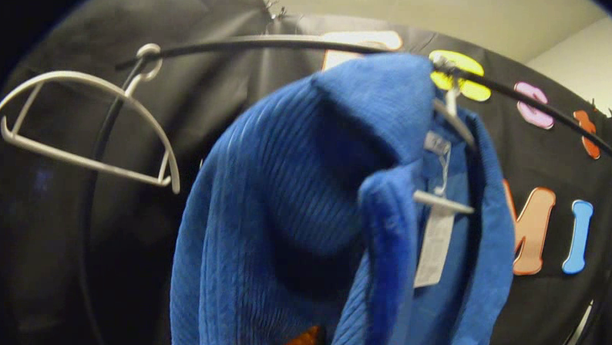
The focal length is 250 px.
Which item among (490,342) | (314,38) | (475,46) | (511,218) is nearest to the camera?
(511,218)

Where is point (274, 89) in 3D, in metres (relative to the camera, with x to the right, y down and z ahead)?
(-0.103, -0.294, 0.722)

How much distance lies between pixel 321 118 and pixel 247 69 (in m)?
0.741

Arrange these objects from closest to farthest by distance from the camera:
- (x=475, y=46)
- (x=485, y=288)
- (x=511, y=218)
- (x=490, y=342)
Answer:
1. (x=485, y=288)
2. (x=511, y=218)
3. (x=490, y=342)
4. (x=475, y=46)

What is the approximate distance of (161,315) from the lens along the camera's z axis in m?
0.444

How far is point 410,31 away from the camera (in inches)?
28.62

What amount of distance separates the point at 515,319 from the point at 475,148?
0.668m

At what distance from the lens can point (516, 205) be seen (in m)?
0.481

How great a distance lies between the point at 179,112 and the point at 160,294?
0.484 metres

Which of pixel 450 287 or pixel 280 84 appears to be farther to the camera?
pixel 280 84

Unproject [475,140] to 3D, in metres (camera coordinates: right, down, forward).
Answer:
(0.178, -0.047, 0.217)

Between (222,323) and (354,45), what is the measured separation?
0.931 ft

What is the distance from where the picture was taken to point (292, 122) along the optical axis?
0.322 feet

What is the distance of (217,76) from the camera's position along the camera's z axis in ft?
1.923

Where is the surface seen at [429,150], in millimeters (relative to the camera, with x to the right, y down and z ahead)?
(105, -25, 193)

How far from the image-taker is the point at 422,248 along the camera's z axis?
17.7cm

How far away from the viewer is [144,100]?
37.2 centimetres

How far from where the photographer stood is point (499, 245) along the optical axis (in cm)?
16.6

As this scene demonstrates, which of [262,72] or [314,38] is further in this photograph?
[262,72]

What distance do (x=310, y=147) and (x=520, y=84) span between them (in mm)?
997

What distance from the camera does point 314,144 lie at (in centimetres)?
10.0

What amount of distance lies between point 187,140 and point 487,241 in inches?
22.91
